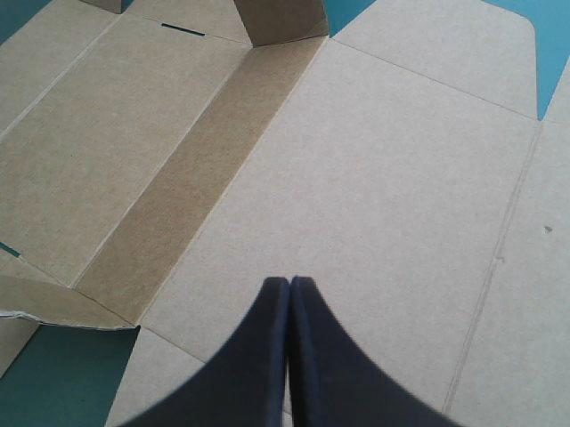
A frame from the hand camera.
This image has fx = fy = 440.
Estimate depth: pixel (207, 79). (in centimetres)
approximately 42.6 centimetres
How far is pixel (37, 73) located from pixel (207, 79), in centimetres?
approximately 18.6 centimetres
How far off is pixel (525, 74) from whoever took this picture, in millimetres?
approximately 372 millimetres
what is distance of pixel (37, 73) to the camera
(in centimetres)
approximately 46.3 centimetres
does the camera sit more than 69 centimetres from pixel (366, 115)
no
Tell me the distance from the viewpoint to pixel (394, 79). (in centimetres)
approximately 39.2 centimetres
